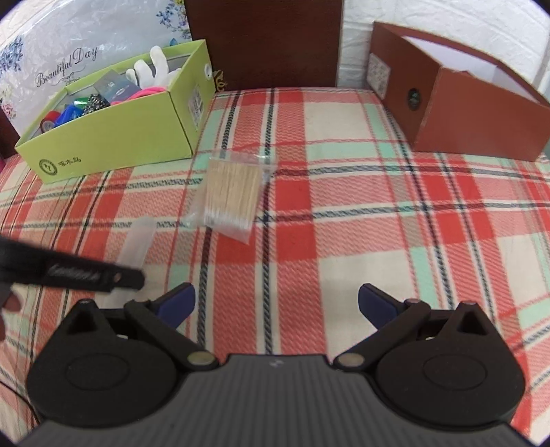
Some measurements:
How far into the scene is the surface at column 174, row 338, counting from the camera? (Unit: centimeters) Digits only.
=> 6.4
Looking at this photo, what's the depth of the surface at column 229, row 144? (Unit: centimeters) Digits only.
=> 27.4
the surface at column 257, row 321 or the surface at column 238, row 45 nearer to camera
=> surface at column 257, row 321
Find the depth of the surface at column 70, row 157. (Unit: centimeters) Digits only.
=> 23.8
